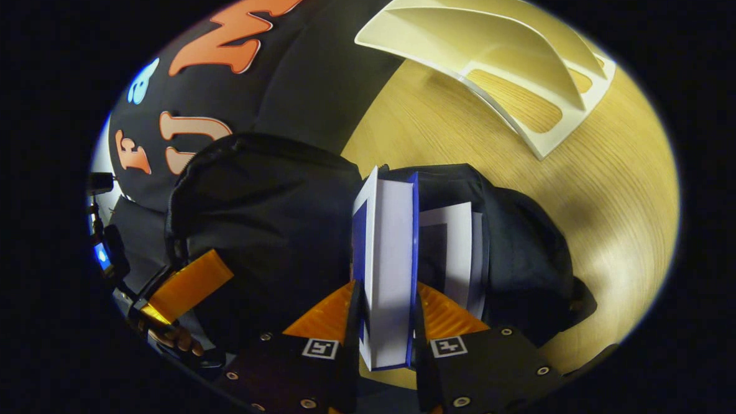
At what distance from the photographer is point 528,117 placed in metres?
0.139

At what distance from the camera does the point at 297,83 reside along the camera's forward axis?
15.89 inches

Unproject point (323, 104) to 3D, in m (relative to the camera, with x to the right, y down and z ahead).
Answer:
(-0.133, -0.336, 0.492)

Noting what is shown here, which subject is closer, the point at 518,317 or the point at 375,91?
the point at 518,317

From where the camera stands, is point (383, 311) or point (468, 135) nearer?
point (383, 311)

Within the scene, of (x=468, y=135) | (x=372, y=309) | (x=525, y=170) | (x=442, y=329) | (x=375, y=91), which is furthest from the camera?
(x=375, y=91)

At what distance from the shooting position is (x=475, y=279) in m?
0.143

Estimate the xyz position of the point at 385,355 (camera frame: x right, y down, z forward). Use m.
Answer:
(0.009, 0.110, 0.094)

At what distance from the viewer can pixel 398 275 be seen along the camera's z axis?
0.365 feet

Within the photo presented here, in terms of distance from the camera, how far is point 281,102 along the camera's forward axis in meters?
0.439

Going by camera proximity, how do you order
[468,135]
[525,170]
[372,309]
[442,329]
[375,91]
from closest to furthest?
[442,329] < [372,309] < [525,170] < [468,135] < [375,91]

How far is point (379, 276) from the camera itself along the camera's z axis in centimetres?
10.9

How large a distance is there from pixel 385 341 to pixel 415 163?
0.921ft

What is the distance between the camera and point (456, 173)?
0.660 ft

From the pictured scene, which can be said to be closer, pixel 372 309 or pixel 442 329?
pixel 442 329

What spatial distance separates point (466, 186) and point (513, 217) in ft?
0.218

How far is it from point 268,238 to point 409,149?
27.3 centimetres

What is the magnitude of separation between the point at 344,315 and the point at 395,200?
0.271ft

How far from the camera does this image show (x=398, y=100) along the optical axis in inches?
15.37

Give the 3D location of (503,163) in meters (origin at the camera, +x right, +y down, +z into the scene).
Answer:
(0.145, -0.055, 0.172)

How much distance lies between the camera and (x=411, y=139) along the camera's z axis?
0.327m

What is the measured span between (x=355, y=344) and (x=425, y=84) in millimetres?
437

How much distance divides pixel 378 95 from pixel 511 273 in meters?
0.593
